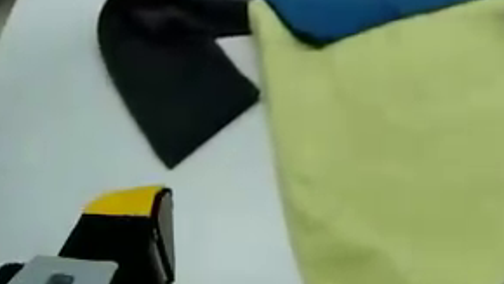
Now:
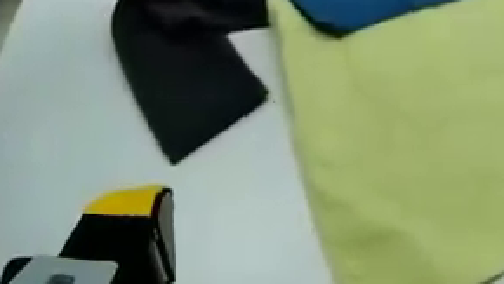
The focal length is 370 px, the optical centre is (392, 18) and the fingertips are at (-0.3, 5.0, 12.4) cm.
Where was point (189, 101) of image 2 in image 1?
[178, 105]
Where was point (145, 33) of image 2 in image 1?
[129, 40]
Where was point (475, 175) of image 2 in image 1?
[460, 191]
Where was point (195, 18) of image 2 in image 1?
[179, 24]
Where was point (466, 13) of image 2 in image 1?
[454, 20]
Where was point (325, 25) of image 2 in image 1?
[307, 35]
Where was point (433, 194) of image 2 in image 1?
[415, 211]
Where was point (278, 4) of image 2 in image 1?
[260, 12]
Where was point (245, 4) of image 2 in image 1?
[227, 11]
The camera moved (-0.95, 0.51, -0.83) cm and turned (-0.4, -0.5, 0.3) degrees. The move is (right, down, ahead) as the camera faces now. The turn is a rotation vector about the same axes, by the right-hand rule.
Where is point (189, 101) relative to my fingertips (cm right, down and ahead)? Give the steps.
In image 1: (178, 105)
Lens distortion: too large to triangulate
Depth by eye ≈ 22.9 cm
Right of the camera ≈ -14.3 cm
Down from the camera ≈ 5.8 cm
From the fingertips = (right, down, depth) − fingertips = (-14.3, 5.8, 22.9) − (-0.3, 5.0, 12.4) = (-14.0, 0.8, 10.5) cm
Between the fingers? no
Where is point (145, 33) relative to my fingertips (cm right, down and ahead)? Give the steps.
In image 1: (129, 40)
Lens distortion: too large to triangulate
Depth by eye ≈ 25.9 cm
Right of the camera ≈ -20.6 cm
Down from the camera ≈ 1.3 cm
From the fingertips = (right, down, depth) − fingertips = (-20.6, 1.3, 25.9) − (-0.3, 5.0, 12.4) = (-20.3, -3.7, 13.5) cm
Between the fingers? no
